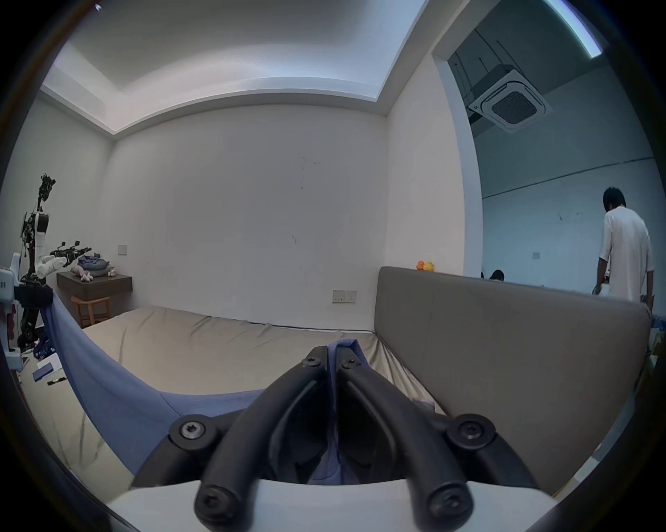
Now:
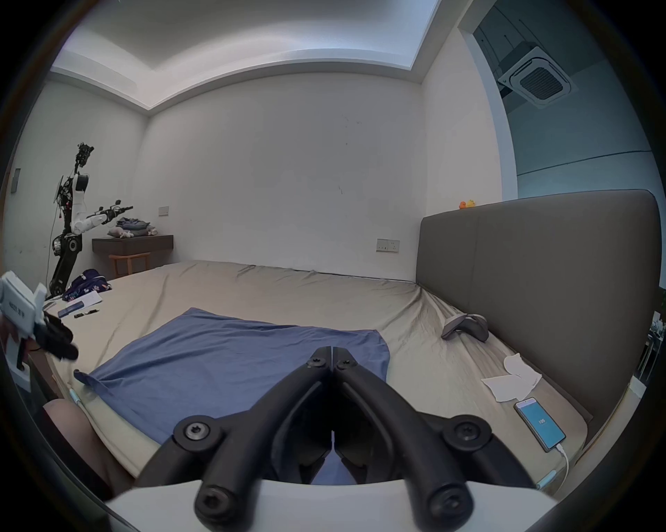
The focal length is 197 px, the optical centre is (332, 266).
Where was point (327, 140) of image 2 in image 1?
[282, 183]
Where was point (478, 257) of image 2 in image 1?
[432, 330]
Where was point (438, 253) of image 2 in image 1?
[394, 310]
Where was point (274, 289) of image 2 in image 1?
[226, 355]
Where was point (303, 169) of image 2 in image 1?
[256, 217]
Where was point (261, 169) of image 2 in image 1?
[214, 214]
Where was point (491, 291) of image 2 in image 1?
[442, 370]
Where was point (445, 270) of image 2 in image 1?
[400, 331]
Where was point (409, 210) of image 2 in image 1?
[366, 259]
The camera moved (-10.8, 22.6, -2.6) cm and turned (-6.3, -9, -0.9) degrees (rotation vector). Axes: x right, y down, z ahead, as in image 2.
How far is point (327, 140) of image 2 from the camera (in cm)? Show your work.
Match in image 1: (282, 183)
Lens distortion: too large to triangulate
Depth ~ 133.5 cm
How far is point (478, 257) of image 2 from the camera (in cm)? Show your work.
Match in image 1: (432, 330)
Lens distortion: too large to triangulate
Depth ~ 66.7 cm
